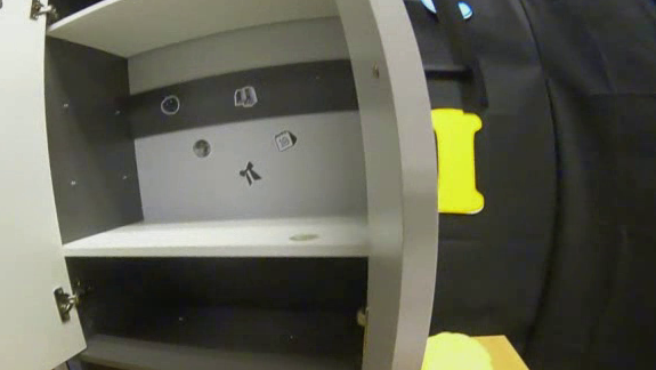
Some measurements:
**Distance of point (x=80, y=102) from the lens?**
53.6 centimetres or so.

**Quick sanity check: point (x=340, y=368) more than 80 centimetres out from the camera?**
no

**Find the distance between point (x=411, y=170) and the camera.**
Approximately 14.2 centimetres.

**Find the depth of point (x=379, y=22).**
Estimated at 14.2 centimetres.

